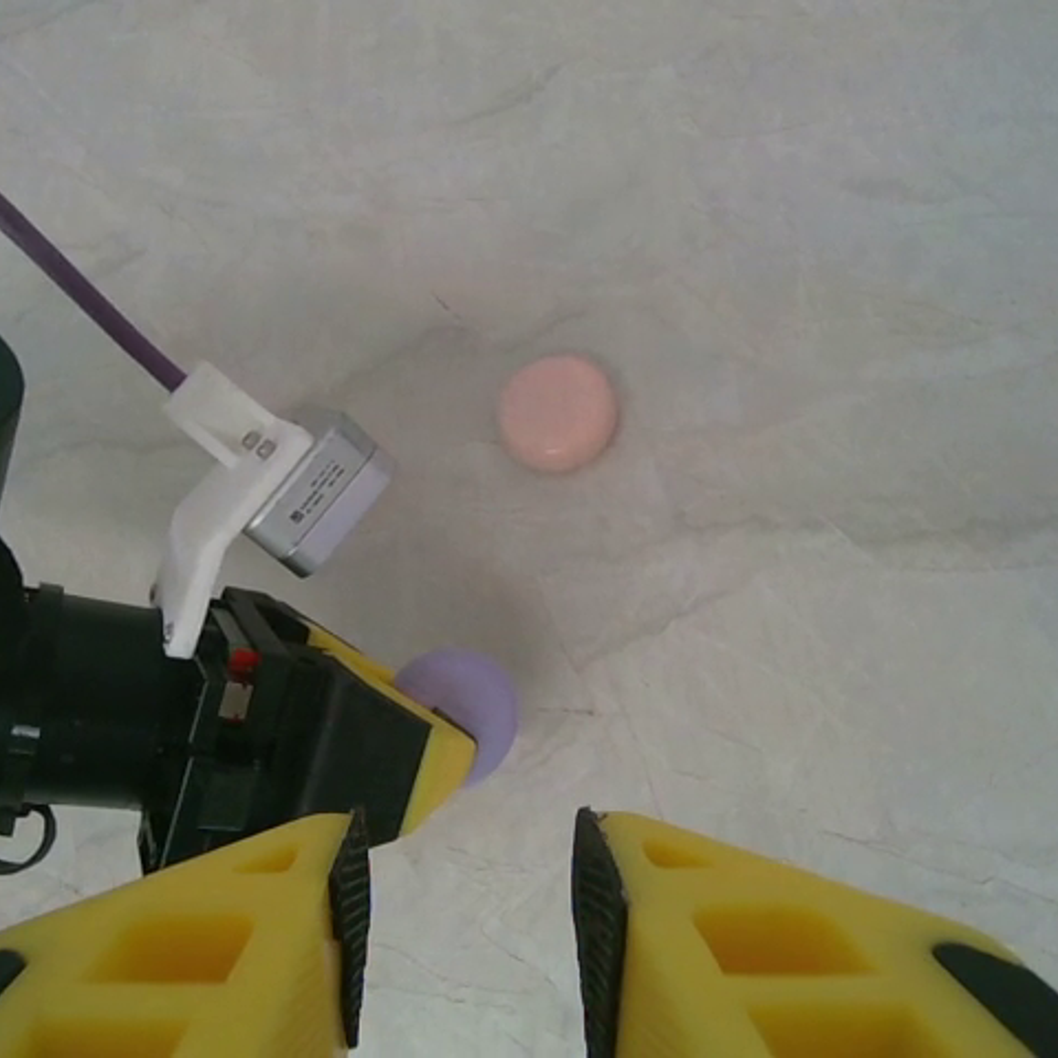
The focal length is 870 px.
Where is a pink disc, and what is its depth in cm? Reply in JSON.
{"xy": [560, 402], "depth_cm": 35.2}
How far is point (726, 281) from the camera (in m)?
0.37
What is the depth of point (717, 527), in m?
0.34
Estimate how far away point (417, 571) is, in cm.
36.9
